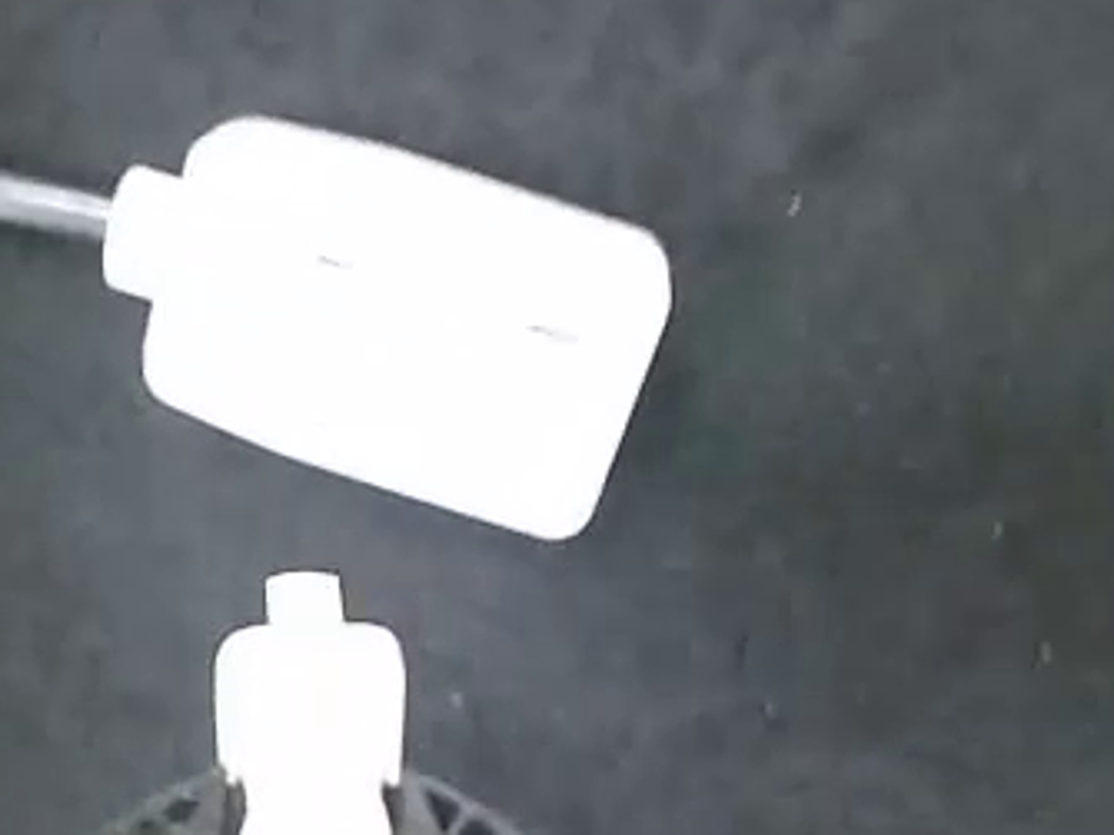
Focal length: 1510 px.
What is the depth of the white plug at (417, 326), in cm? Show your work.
True size ≈ 5.7 cm
Edge pixels: (109, 224), (633, 399)
Size in pixels = √((633 − 109)² + (399 − 224)²) = 552 px
Distance = focal length × true size / size in pixels = 1510 × 5.7 / 552 = 15.6 cm
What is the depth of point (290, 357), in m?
0.154
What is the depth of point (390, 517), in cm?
17.6
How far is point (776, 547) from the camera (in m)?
0.175
